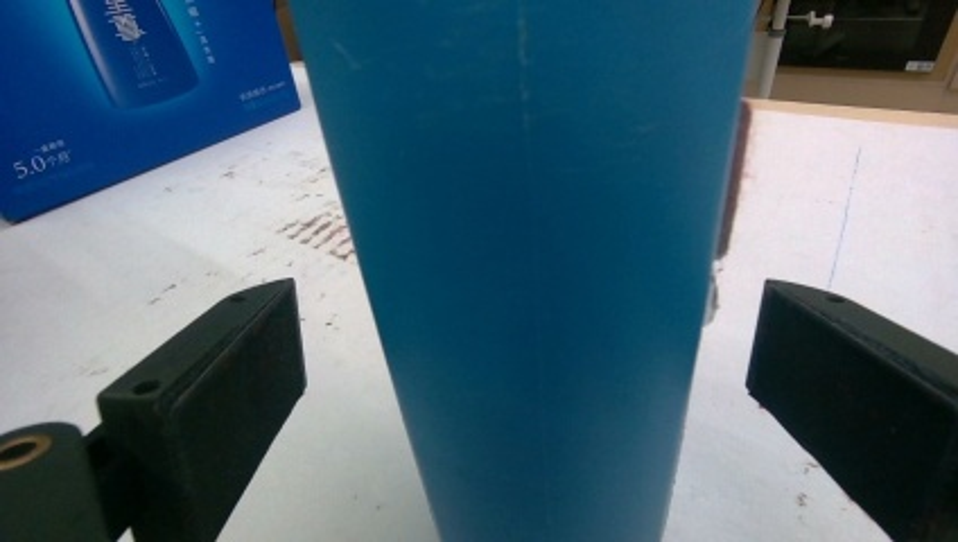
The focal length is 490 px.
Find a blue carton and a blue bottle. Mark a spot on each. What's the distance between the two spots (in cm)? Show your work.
Blue carton: at (141, 77), depth ≈ 36.3 cm
Blue bottle: at (132, 39), depth ≈ 35.2 cm
Offset in the image plane ≈ 2.3 cm
Depth offset = 36.3 - 35.2 = 1.1 cm
Distance = sqrt(offset in the image plane^2 + depth offset^2) = sqrt(2.3^2 + 1.1^2) = 2.5 cm
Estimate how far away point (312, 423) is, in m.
0.166
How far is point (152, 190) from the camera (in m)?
0.353
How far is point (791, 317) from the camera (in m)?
0.082
